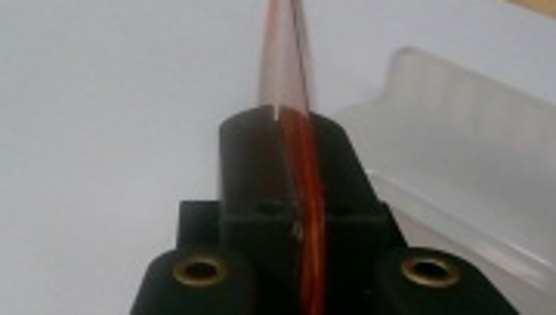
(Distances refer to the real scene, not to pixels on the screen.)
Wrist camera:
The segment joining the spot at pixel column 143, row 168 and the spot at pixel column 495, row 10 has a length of 10.1 inches.
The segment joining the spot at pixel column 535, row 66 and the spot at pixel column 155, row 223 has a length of 9.9 inches.
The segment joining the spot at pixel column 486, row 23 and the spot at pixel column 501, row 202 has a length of 6.4 inches.
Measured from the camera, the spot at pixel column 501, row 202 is 13.4 inches away.
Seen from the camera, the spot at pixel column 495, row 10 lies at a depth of 18.2 inches.
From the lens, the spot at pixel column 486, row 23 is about 17.9 inches away.
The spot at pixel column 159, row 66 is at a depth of 18.2 inches.
